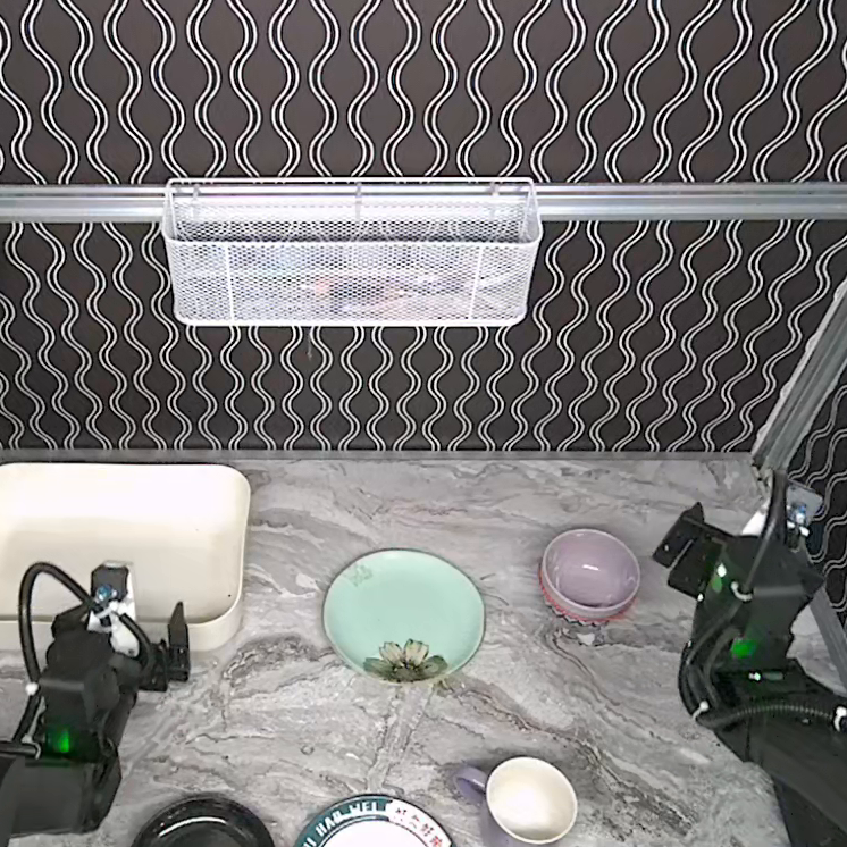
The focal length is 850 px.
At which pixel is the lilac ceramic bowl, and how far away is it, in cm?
(586, 575), 104.7 cm
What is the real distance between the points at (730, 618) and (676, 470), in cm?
60.0
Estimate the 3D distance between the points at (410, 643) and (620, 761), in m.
0.27
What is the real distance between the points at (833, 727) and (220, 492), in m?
0.74
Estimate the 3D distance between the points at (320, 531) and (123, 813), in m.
0.44
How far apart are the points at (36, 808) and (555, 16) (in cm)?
85.7
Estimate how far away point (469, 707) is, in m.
0.98
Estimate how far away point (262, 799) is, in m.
0.91
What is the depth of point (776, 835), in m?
0.88
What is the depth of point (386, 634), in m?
1.02
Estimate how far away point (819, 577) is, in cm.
77.7
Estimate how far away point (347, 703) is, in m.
0.98
